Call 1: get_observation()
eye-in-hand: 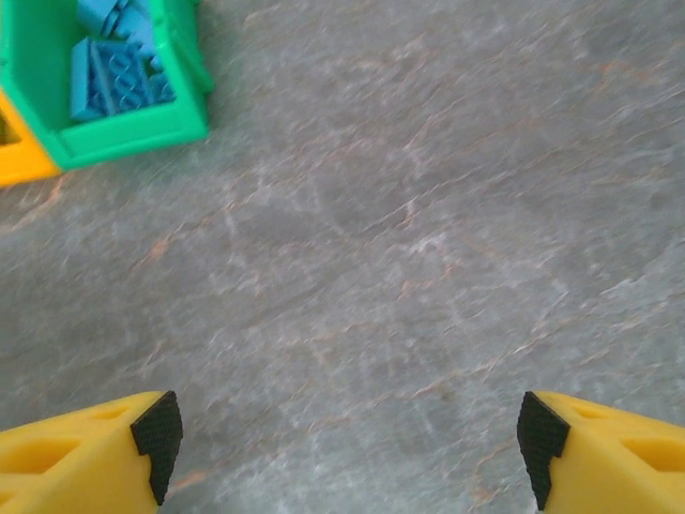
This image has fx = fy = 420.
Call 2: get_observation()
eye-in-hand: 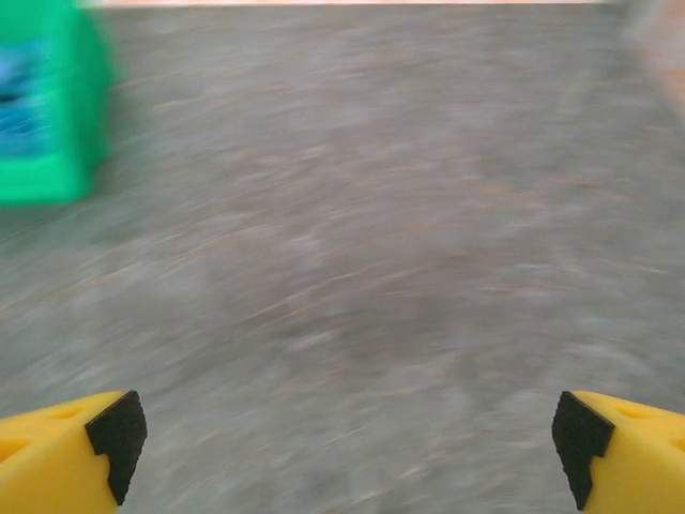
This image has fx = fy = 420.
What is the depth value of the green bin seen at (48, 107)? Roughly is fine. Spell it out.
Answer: twenty-five centimetres
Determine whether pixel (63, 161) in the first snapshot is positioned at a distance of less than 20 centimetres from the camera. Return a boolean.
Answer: false
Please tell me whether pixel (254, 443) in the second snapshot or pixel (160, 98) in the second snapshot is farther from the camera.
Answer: pixel (160, 98) in the second snapshot
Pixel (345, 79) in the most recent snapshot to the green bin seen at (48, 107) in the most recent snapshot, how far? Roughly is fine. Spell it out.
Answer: twenty-four centimetres
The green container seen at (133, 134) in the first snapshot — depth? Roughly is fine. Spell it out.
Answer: thirty centimetres
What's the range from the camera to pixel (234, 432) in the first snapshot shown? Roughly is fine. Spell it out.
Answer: twenty-nine centimetres
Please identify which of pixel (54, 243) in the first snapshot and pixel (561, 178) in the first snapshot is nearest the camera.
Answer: pixel (561, 178) in the first snapshot
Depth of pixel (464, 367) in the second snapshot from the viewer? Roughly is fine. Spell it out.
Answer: twenty-six centimetres
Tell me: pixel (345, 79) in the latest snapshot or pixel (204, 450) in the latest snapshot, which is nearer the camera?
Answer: pixel (204, 450) in the latest snapshot
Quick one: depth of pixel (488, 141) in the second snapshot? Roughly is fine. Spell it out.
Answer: thirty-five centimetres
